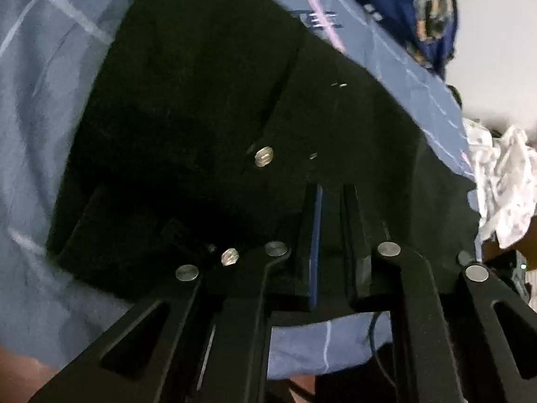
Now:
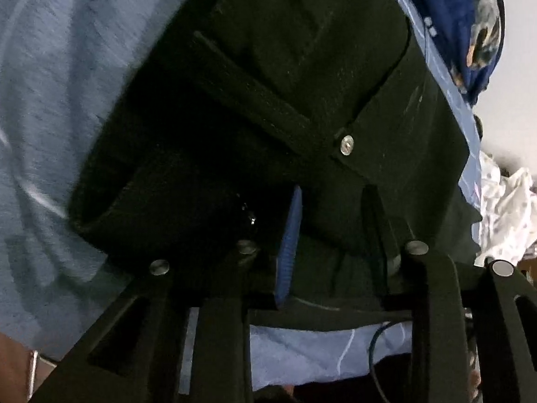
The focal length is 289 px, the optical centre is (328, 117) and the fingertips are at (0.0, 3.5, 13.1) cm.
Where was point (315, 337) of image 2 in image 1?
[283, 333]
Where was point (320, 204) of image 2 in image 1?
[252, 214]
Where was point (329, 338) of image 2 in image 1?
[299, 333]
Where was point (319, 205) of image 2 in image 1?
[253, 216]
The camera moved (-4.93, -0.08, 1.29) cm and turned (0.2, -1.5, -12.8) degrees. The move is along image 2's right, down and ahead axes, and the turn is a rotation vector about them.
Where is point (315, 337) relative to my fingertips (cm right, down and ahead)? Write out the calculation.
In image 1: (283, 333)
Lens distortion: too large to triangulate
Estimated depth ≈ 14.1 cm
Right of the camera ≈ -0.8 cm
Down from the camera ≈ 13.7 cm
Offset = (right, down, depth) − fingertips = (-0.8, 13.7, 14.1) − (0.0, 3.5, 13.1) = (-0.8, 10.2, 1.0) cm
Would the fingertips close on that exact spot? no
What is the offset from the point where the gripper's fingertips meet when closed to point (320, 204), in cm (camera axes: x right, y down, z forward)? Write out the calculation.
In image 1: (252, 214)
Lens distortion: too large to triangulate
Estimated depth ≈ 14.3 cm
Right of the camera = (x − centre x) × depth / focal length = (320 − 328) × 14.3 / 289 = -0.4 cm
Down from the camera = (y − centre y) × depth / focal length = (204 − 117) × 14.3 / 289 = 4.3 cm
Offset = (right, down, depth) − fingertips = (-0.4, 4.3, 14.3) − (0.0, 3.5, 13.1) = (-0.4, 0.8, 1.2) cm
Would the fingertips close on that exact spot? maybe
